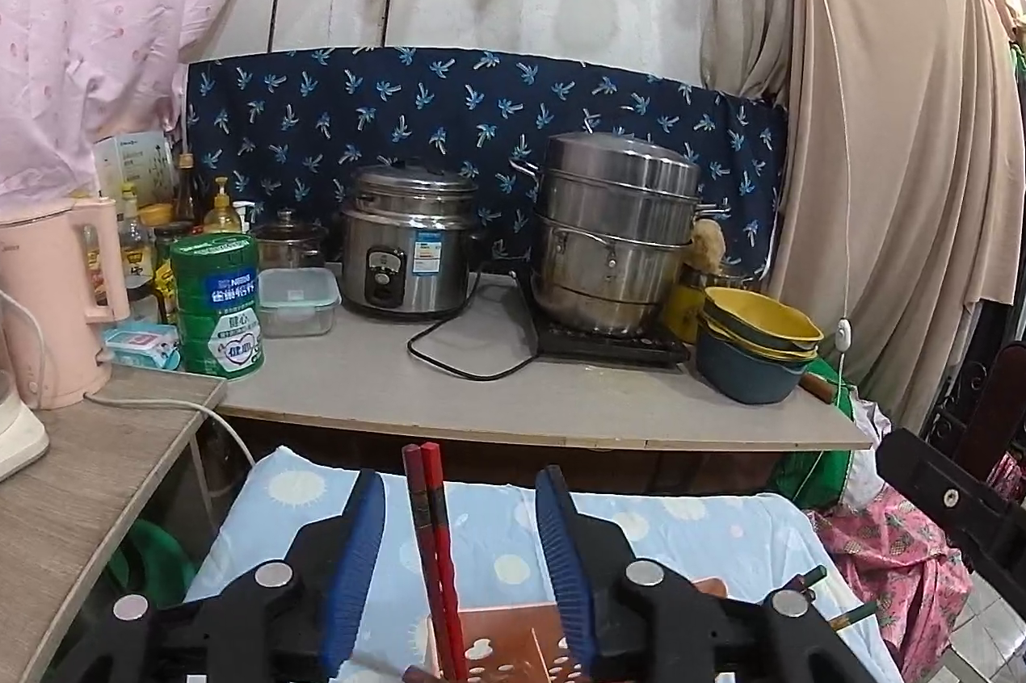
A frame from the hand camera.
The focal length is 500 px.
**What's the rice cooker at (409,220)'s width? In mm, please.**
228 mm

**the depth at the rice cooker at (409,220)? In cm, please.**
80.9 cm

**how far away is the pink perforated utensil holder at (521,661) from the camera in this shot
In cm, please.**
25.5 cm

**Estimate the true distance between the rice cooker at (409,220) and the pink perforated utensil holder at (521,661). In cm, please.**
69.5 cm

